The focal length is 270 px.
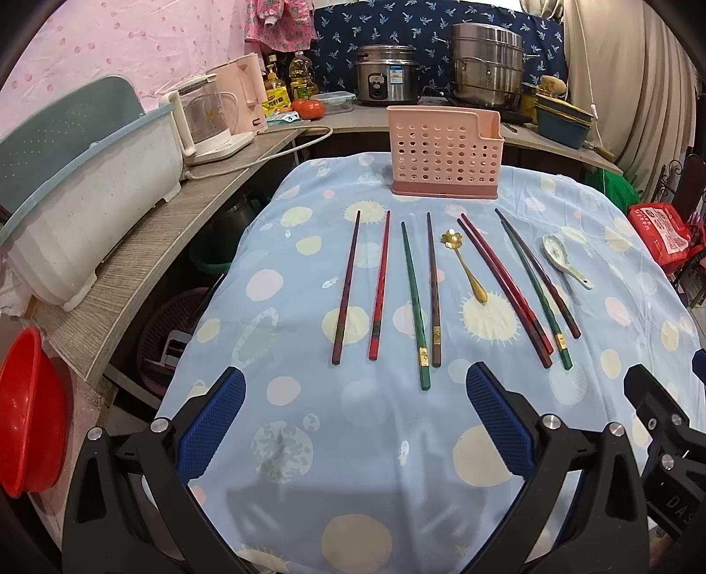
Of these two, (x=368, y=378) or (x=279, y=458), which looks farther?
(x=368, y=378)

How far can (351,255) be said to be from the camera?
33.0cm

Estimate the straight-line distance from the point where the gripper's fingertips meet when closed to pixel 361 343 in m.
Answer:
0.118

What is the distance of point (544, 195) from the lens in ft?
1.288

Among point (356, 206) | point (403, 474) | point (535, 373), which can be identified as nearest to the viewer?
point (403, 474)

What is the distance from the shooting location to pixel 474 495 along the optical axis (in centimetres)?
14.0

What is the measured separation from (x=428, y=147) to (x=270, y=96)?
742 millimetres

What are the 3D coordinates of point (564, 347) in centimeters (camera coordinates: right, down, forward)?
(20.8, 6.0, 20.3)

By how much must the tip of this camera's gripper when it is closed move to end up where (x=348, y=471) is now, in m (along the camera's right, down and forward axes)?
(-0.004, 0.101, 0.036)

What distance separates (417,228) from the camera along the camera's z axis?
1.172 ft

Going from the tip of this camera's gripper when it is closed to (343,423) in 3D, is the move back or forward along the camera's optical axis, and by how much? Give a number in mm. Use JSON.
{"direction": "forward", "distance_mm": 64}

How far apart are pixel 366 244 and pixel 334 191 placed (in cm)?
16.0

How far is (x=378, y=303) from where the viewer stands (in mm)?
275

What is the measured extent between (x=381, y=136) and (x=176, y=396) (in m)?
0.783

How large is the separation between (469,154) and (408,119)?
10.7 centimetres

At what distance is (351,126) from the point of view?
0.674m

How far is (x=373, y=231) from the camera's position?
36.2 cm

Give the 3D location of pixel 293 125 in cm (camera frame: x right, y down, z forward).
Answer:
(-16.9, -45.7, 66.0)

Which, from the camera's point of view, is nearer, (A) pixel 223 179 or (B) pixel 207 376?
(B) pixel 207 376

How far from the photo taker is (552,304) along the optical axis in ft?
0.804

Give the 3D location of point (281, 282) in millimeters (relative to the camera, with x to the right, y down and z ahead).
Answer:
(-84, -5, 311)

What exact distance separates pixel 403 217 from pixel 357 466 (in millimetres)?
320

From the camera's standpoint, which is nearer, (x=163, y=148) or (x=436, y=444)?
(x=436, y=444)

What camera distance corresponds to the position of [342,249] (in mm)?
342

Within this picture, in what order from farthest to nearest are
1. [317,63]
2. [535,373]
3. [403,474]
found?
[317,63], [535,373], [403,474]

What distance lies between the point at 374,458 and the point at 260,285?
0.747ft

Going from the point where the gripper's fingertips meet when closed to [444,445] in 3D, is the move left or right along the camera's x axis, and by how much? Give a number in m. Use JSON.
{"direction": "right", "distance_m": 0.070}
